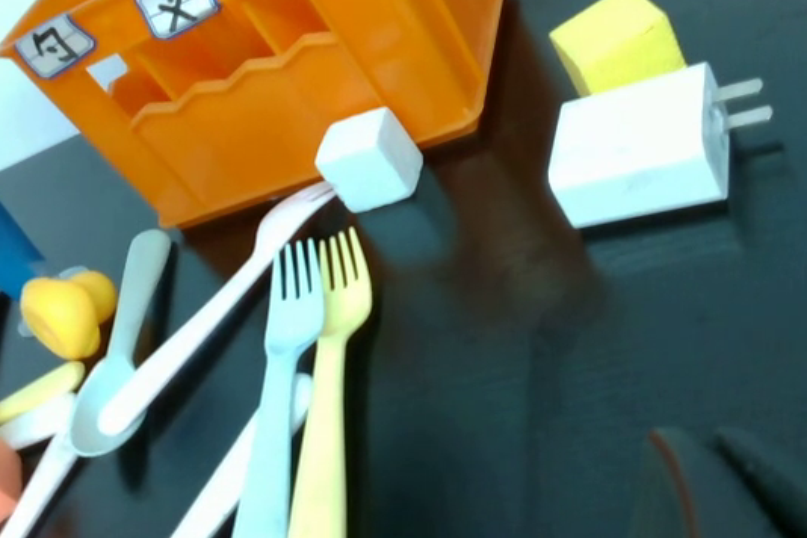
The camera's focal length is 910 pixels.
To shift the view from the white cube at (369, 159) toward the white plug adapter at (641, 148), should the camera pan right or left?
Right
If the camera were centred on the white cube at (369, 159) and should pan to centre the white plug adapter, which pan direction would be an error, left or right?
Left
